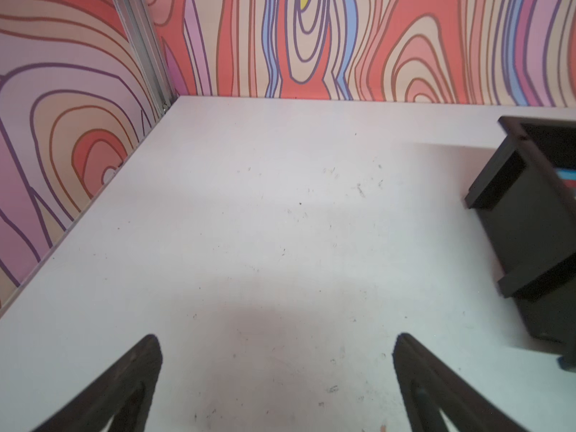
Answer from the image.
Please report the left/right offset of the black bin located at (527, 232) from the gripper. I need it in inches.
Looks like 7.4 in to the right.
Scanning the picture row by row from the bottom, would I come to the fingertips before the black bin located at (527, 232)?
Yes.
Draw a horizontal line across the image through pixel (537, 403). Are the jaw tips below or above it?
The jaw tips appear above pixel (537, 403) in the image.
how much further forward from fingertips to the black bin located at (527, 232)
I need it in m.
0.093 m forward.
